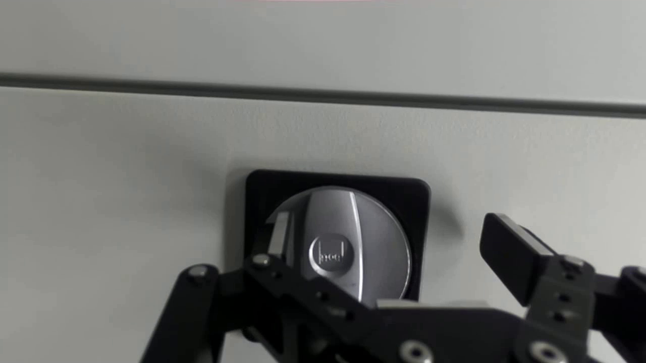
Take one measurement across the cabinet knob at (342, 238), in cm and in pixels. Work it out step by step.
Physical size ≈ 7.0 cm
Edge pixels: (275, 209), (411, 268)
Size in the image = √((411 − 275)² + (268 − 209)²) = 148 px
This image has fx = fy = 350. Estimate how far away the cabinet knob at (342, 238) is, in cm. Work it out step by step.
Depth = focal length × physical size / size in the image = 350 × 7.0 / 148 = 16.6 cm
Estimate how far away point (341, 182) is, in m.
0.16
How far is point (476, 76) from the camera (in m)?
0.16
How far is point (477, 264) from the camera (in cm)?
16.9
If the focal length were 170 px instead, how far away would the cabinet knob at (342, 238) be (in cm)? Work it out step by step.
Depth = focal length × physical size / size in the image = 170 × 7.0 / 148 = 8.0 cm
